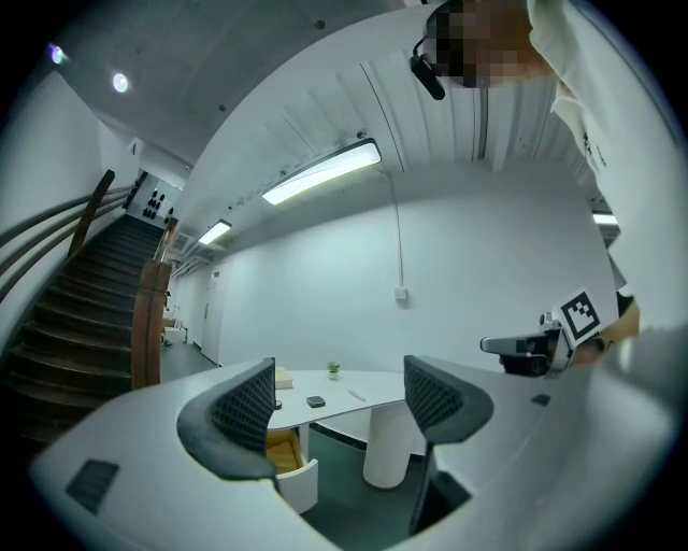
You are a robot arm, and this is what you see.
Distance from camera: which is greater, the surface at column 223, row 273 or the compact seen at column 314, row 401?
the surface at column 223, row 273

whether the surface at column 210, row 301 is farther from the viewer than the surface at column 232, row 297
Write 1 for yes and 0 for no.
1

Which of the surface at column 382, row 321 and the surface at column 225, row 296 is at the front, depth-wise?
the surface at column 382, row 321

